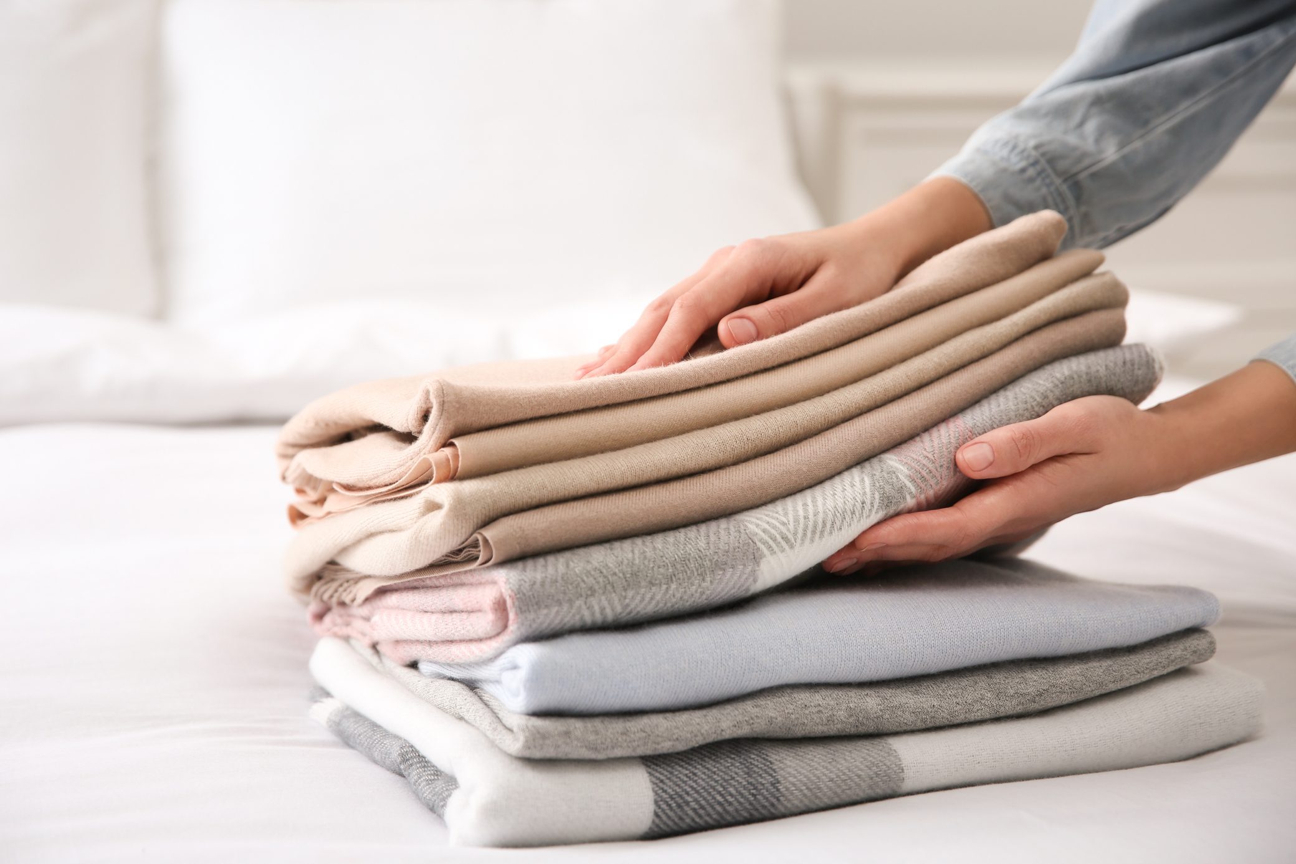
how far is it the stack of folded clothes seen at (706, 593) to the point at (958, 663)
Answer:
12.7 cm
What's the z-distance of the stack of folded clothes seen at (706, 593) from the camera?
Answer:
73.8 cm
Is the point at (1018, 166) at less than 200 cm from the camera?
Answer:
yep
Estimate the camera's range to the point at (958, 663).
Answer:
76.9 cm
What's the range from the camera to the point at (1037, 368)?
Answer:
87.2 cm
